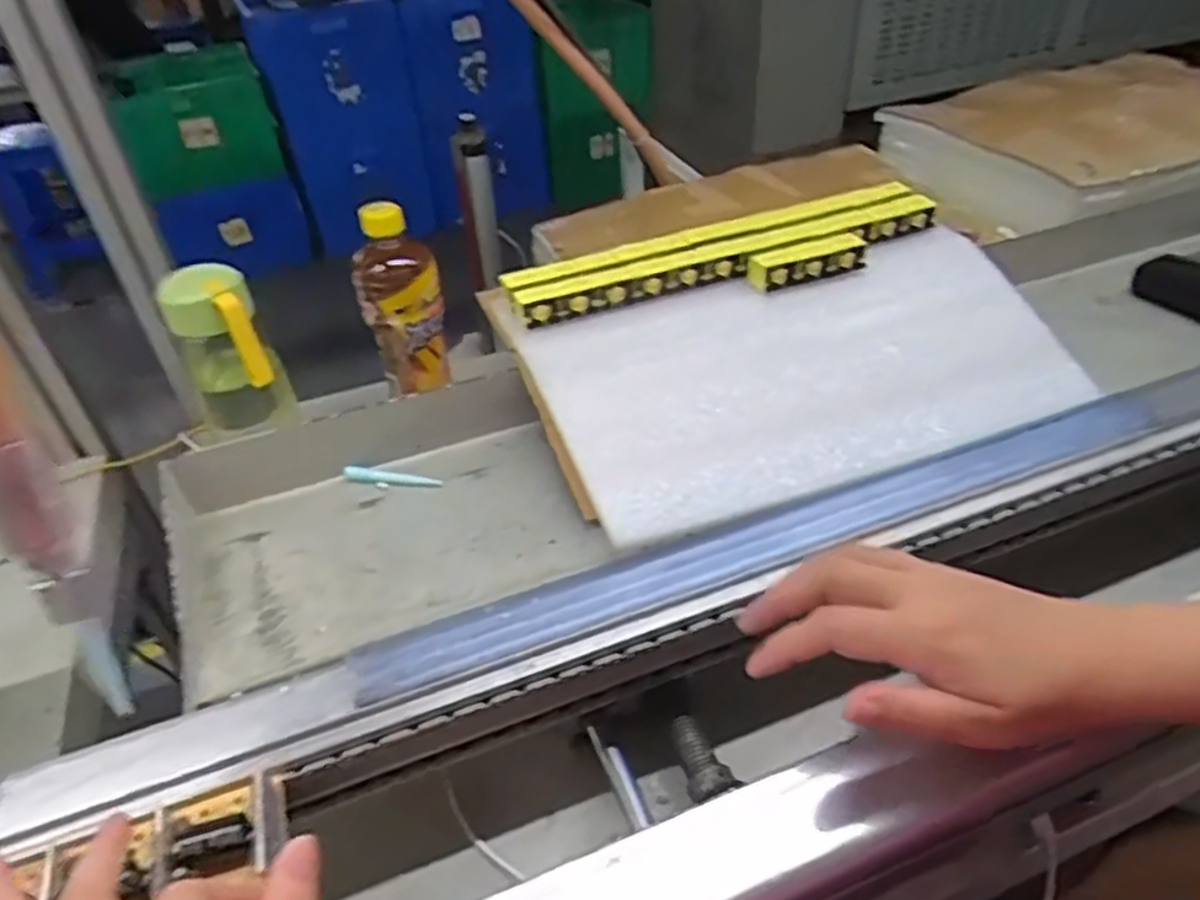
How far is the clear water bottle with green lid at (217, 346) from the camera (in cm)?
66.1
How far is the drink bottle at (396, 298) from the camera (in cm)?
69.3
